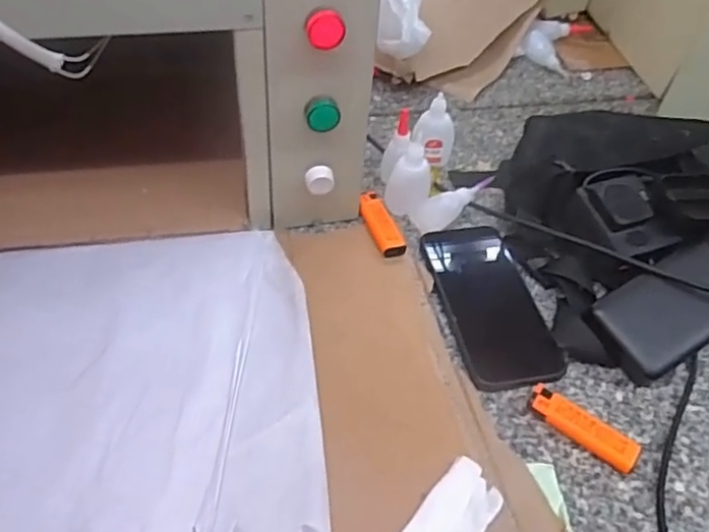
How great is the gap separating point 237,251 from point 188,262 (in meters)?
0.045

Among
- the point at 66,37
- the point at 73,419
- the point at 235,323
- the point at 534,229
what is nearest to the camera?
the point at 66,37

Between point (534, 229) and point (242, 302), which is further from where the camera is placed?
point (534, 229)

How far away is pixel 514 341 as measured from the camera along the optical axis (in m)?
0.523

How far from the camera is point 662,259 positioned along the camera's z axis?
1.815 ft

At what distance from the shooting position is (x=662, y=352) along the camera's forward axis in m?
0.504

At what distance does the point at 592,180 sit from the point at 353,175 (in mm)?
224

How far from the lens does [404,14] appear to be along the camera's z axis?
681 millimetres

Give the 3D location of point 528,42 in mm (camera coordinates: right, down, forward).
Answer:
(231, -302, 808)

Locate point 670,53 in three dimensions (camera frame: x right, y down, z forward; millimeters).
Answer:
(391, -267, 762)

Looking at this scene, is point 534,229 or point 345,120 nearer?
point 345,120

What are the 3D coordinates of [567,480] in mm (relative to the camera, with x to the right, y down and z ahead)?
(150, 151, 460)

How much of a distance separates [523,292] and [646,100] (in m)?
0.393

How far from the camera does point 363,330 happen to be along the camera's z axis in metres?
0.520

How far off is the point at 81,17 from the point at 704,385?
0.550 meters

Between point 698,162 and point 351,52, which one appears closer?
point 351,52

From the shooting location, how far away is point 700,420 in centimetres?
49.8

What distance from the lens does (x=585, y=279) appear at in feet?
1.828

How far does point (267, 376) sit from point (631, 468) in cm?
26.8

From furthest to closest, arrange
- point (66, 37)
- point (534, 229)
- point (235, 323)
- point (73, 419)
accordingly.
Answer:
point (534, 229) → point (235, 323) → point (73, 419) → point (66, 37)

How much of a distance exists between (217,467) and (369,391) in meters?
0.128

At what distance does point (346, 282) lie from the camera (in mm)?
551

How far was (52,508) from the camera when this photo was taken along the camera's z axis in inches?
15.88
